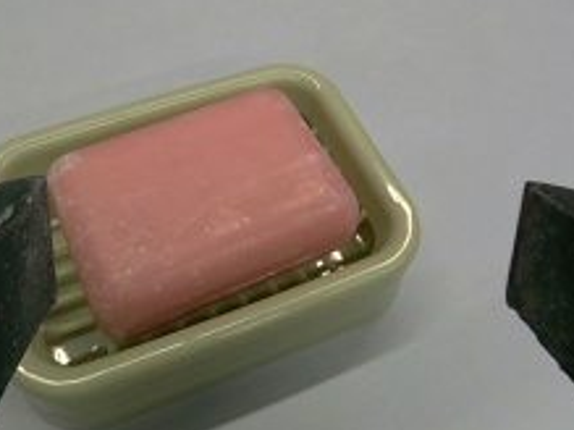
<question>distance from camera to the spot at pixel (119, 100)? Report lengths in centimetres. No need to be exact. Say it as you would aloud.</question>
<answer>twenty-two centimetres</answer>
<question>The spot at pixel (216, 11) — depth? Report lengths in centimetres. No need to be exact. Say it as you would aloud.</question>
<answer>twenty-five centimetres</answer>
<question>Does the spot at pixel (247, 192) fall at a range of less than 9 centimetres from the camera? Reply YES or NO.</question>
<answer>NO</answer>
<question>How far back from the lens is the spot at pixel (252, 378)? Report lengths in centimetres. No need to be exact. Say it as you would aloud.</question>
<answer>seventeen centimetres</answer>
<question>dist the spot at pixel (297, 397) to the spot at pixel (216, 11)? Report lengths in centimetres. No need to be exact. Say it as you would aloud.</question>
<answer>seventeen centimetres</answer>
